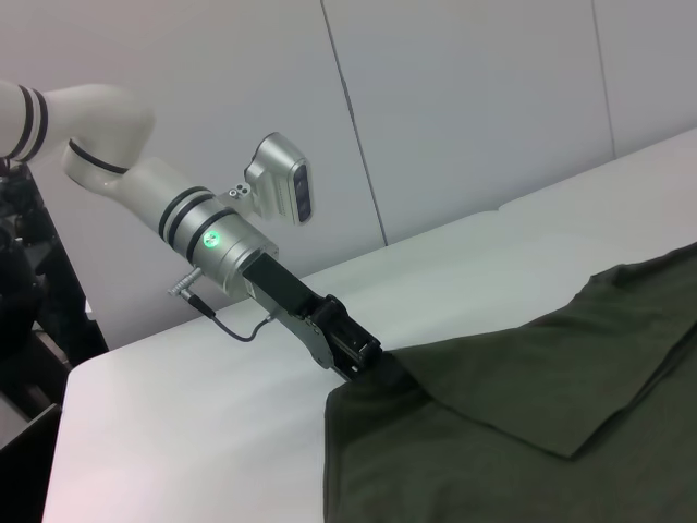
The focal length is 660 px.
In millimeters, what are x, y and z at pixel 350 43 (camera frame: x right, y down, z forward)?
(-6, -278, 836)

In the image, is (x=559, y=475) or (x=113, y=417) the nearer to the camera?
(x=559, y=475)

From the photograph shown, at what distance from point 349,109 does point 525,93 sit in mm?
264

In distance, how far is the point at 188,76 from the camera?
0.786 metres

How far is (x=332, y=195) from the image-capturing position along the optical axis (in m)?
0.889

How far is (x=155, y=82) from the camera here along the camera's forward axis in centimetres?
77.6

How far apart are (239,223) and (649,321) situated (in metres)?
0.326

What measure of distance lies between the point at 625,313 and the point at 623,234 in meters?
0.209

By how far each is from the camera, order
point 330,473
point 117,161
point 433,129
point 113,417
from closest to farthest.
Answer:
point 330,473 < point 117,161 < point 113,417 < point 433,129

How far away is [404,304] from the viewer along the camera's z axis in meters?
0.707

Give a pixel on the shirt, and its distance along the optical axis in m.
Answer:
[523,437], 0.427 m

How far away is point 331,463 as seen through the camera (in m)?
0.456

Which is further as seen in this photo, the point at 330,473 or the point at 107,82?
the point at 107,82

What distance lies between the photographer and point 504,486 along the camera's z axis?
0.389m

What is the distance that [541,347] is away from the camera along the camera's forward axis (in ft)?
1.724

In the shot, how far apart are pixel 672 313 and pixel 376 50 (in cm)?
50.5

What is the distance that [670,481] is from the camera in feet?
1.174

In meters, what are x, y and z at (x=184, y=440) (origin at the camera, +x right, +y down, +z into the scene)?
(-0.144, 0.150, 0.560)
